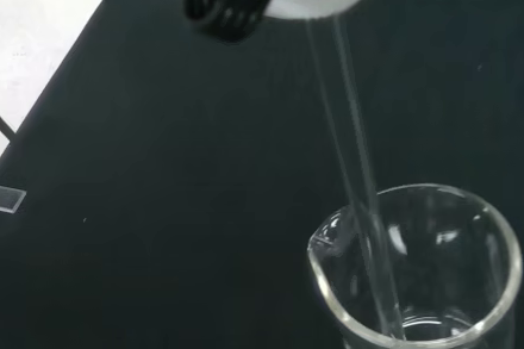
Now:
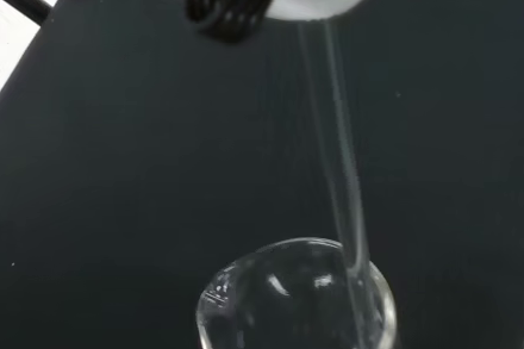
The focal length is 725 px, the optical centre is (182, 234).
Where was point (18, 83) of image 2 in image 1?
[85, 47]
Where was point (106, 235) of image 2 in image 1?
[180, 194]
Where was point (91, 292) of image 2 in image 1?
[165, 249]
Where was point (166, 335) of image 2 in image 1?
[244, 291]
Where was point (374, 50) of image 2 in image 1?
[455, 23]
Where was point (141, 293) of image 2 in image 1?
[217, 251]
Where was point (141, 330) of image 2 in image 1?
[218, 286]
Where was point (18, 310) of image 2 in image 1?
[91, 264]
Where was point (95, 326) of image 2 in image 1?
[171, 281]
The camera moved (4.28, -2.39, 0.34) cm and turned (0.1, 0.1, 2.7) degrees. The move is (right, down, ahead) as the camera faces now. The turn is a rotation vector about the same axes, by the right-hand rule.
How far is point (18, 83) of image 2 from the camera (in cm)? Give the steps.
Same point in image 1: (85, 47)
Lens distortion: small
Corrected for the turn = (85, 47) rotated by (-0.1, -0.1, -2.7) degrees = (75, 53)
Shift in x = 75 - 18 = 57 px
Pixels from centre = 75 - 182 = -107 px
Depth = (focal length · move right - pixels from centre · move ahead) / shift = (725 · 4.28 - (-107) · 0.34) / 57 = (3103 - (-36.38)) / 57 = 3139.38 / 57 = 55.1 cm
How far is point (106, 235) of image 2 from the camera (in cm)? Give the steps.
Same point in image 1: (180, 194)
Lens distortion: small
Corrected for the turn = (180, 194) rotated by (-0.1, -0.1, -2.7) degrees = (177, 195)
Shift in x = 177 - 106 = 71 px
Pixels from centre = 177 - 182 = -5 px
Depth = (focal length · move right - pixels from centre · move ahead) / shift = (725 · 4.28 - (-5) · 0.34) / 71 = (3103 - (-1.7)) / 71 = 3104.7 / 71 = 43.7 cm
